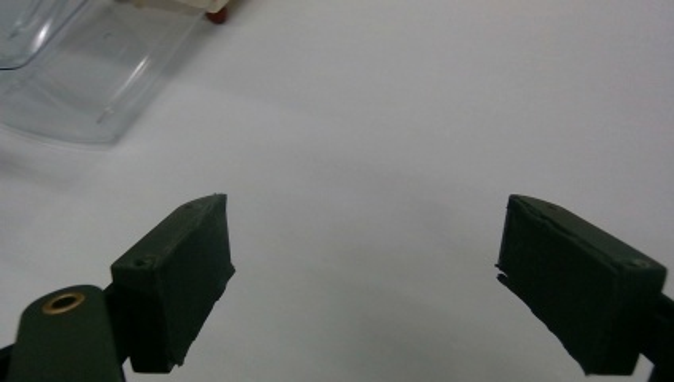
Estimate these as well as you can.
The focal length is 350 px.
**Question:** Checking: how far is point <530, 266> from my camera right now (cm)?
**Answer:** 8.3 centimetres

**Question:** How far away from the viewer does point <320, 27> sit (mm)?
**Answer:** 263 millimetres

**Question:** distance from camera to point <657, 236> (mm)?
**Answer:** 164 millimetres

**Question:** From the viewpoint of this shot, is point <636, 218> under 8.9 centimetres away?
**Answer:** no

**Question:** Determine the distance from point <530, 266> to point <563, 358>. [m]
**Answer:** 0.083 metres

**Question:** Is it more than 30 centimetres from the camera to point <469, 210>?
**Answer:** no

